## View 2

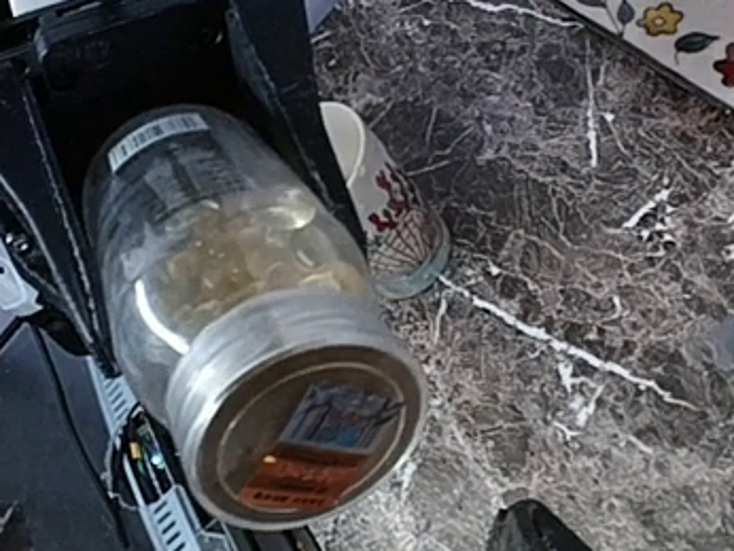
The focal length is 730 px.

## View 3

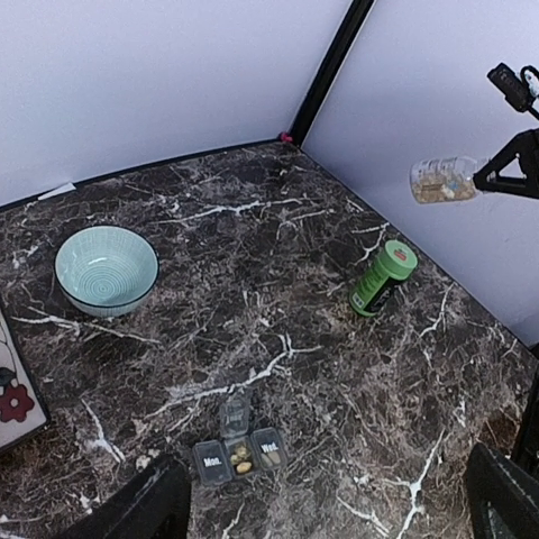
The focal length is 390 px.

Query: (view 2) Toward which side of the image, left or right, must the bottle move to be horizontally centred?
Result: right
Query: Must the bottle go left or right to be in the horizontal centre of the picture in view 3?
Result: left
